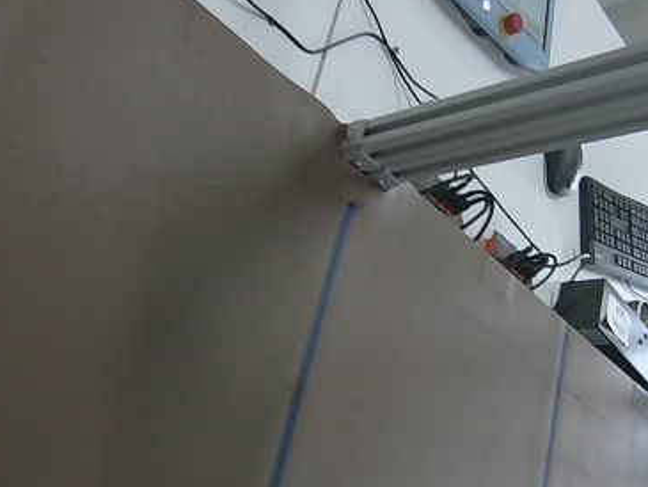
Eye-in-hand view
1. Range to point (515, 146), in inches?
Relative to the camera, point (515, 146) sits at a depth of 24.4 in.
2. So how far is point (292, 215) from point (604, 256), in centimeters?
Point (292, 215) and point (604, 256) sit about 77.7 cm from each other.
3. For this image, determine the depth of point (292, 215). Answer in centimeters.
Point (292, 215) has a depth from the camera of 64.6 cm.
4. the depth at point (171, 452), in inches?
In camera coordinates, point (171, 452) has a depth of 21.2 in.
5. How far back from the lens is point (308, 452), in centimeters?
The camera is separated from point (308, 452) by 62.7 cm.
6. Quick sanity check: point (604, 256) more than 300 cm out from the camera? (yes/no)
No
